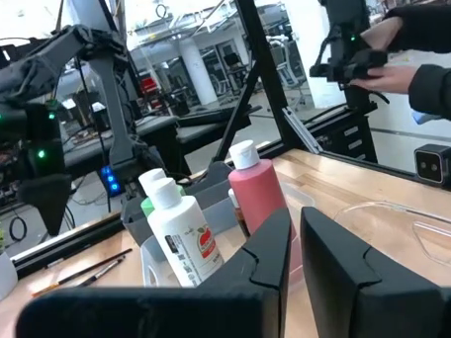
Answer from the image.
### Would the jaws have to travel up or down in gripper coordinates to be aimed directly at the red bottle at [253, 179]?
Down

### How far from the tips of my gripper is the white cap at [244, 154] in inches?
About 9.9 inches

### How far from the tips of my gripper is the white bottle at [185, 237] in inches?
About 9.3 inches

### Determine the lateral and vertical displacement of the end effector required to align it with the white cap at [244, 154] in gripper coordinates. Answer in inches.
Left by 1.4 inches, down by 2.3 inches

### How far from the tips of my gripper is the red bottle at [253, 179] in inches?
About 9.4 inches

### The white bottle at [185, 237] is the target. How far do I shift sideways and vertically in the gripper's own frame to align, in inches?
Left by 3.6 inches, down by 4.9 inches

